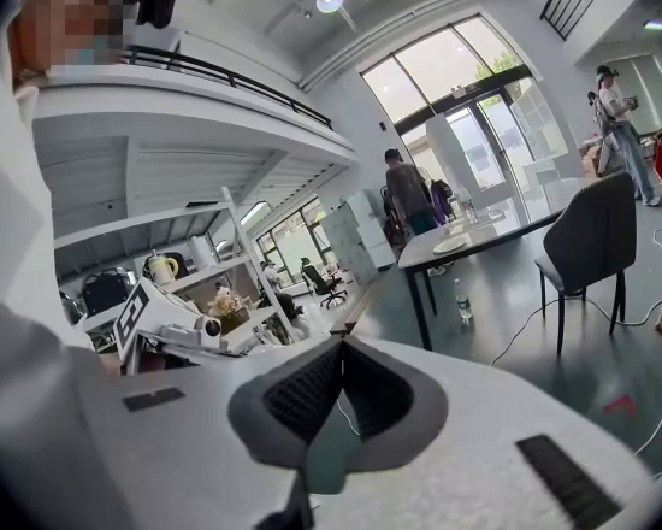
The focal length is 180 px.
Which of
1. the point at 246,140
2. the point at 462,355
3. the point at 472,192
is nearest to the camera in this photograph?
the point at 462,355

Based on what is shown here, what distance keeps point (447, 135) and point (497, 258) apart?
1.65 metres

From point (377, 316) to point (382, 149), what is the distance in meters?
3.38

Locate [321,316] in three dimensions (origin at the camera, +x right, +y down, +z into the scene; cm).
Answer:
(-18.0, 100.2, 352.8)

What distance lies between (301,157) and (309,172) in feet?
2.81

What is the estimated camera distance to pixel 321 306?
13.392 feet

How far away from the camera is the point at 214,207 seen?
1.14 meters

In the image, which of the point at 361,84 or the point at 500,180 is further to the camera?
the point at 361,84

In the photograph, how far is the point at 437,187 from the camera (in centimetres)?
287.1

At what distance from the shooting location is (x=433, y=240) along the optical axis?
37.38 inches

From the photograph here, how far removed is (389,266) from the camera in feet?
12.50

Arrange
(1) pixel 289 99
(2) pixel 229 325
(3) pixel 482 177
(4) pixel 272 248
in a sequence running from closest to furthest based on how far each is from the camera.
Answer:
(2) pixel 229 325 → (1) pixel 289 99 → (3) pixel 482 177 → (4) pixel 272 248

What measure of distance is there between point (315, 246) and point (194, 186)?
3.55 metres

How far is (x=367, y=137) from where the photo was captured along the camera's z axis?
3.41 meters

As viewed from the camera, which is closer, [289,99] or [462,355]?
[462,355]

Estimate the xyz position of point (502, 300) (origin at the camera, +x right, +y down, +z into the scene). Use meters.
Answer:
(1.333, 0.319, 1.084)

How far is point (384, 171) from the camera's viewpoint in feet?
11.47

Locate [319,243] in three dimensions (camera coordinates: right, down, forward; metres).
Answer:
(-0.339, -0.619, 5.305)

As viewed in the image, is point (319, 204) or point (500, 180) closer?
point (500, 180)

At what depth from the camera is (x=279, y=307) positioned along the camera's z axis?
132.0 cm

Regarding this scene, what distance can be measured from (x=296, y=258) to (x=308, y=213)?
153.8 cm

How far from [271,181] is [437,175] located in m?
3.54

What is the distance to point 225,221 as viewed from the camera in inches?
147.46
